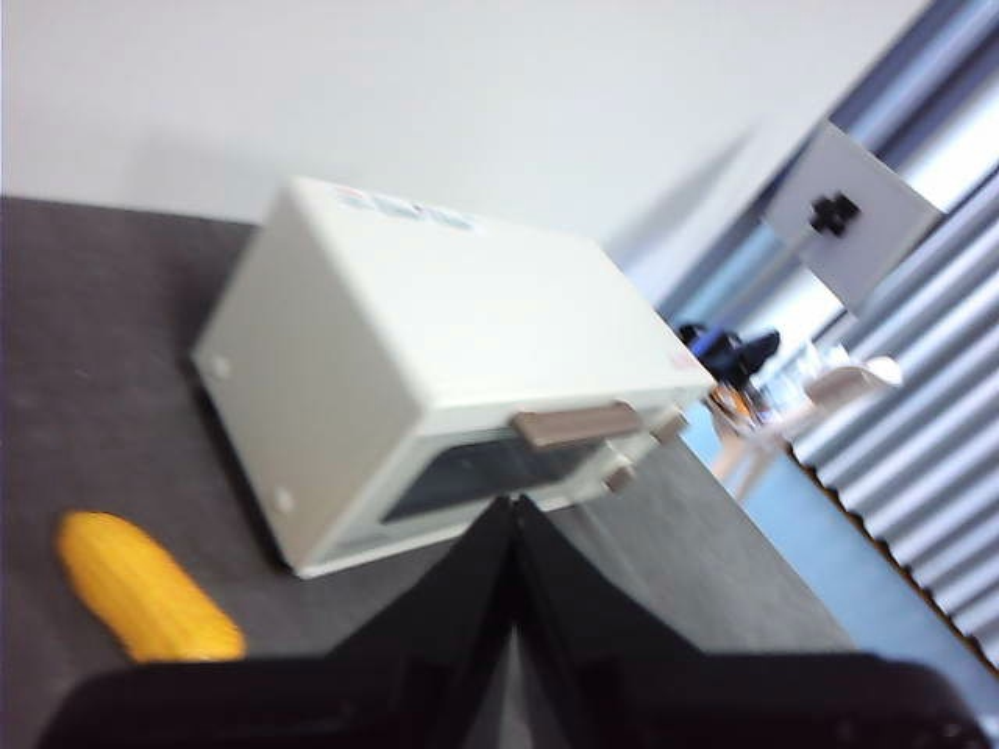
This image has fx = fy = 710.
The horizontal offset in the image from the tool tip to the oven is 0.05 meters left.
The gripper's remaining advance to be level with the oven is 0.25 meters.
